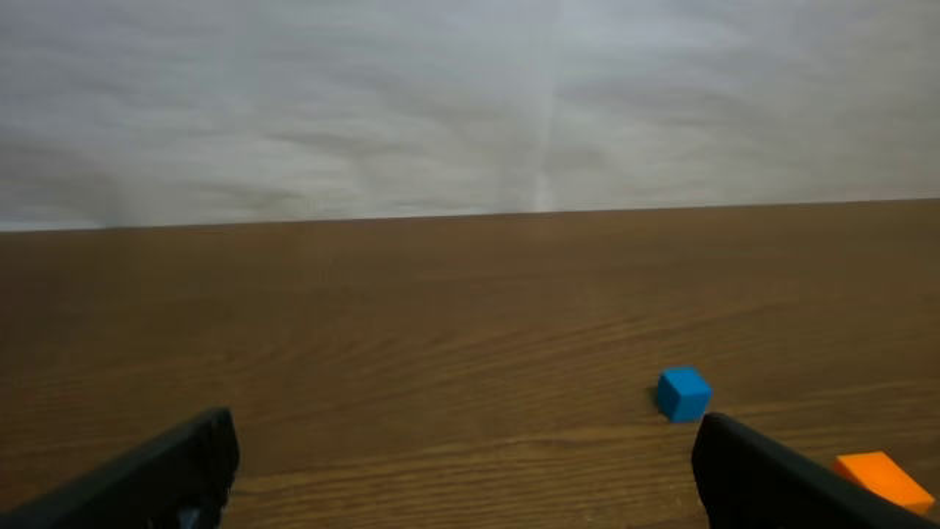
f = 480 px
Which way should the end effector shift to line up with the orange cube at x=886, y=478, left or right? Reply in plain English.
For the orange cube at x=886, y=478, it's right.
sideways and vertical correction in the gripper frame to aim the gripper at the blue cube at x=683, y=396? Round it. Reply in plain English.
The in-plane displacement from the gripper axis to the blue cube at x=683, y=396 amounts to 0.15 m to the right and 0.16 m down.
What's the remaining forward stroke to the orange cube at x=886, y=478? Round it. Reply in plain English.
0.10 m more.
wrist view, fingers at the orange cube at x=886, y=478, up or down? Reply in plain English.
Shift down, then it points at the orange cube at x=886, y=478.
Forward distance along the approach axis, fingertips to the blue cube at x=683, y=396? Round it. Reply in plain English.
Approx. 0.20 m.
